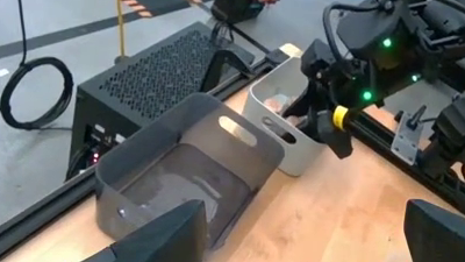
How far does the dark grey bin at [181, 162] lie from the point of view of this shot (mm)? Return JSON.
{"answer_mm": 489}
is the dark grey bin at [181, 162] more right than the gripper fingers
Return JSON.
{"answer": false}
